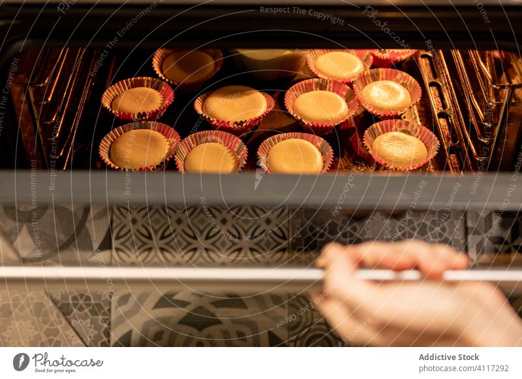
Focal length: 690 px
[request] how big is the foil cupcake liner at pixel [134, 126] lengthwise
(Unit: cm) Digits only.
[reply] 7.1
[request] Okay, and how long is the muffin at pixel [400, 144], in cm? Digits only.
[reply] 6.6
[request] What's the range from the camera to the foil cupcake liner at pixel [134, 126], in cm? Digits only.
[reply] 62.1
